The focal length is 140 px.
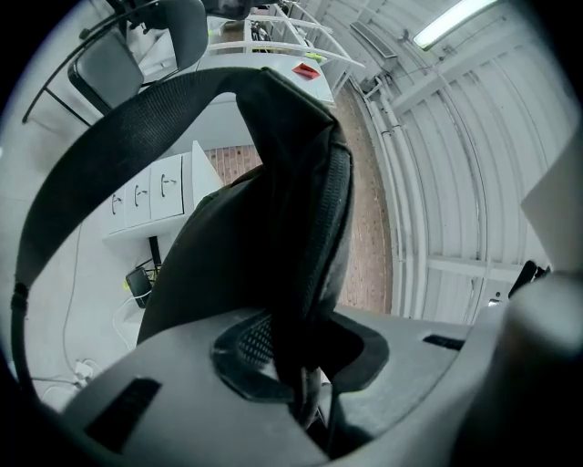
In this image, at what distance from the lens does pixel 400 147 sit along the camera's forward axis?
1142 millimetres

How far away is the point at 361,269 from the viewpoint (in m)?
1.438

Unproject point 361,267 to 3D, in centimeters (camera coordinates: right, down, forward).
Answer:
(77.6, 40.9, 143.6)

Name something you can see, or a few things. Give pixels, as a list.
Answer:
- wide strap (99, 155)

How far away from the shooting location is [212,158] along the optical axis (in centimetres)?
106.3

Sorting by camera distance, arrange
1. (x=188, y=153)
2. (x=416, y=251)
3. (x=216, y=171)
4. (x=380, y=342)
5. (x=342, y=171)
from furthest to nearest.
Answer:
(x=416, y=251) → (x=216, y=171) → (x=188, y=153) → (x=342, y=171) → (x=380, y=342)

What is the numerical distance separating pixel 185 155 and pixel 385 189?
2.023 metres

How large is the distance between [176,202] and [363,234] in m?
1.635

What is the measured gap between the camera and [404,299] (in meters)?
1.380

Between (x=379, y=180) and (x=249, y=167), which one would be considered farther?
(x=379, y=180)

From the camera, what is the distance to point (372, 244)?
1477 millimetres

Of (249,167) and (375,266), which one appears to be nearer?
(249,167)

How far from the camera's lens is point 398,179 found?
4.173ft

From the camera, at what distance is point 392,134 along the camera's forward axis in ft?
3.954

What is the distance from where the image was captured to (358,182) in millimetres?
1432

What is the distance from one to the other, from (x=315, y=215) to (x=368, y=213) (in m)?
1.645

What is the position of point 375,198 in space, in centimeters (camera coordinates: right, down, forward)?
(100.8, -40.2, 149.8)

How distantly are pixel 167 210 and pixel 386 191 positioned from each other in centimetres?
212.4
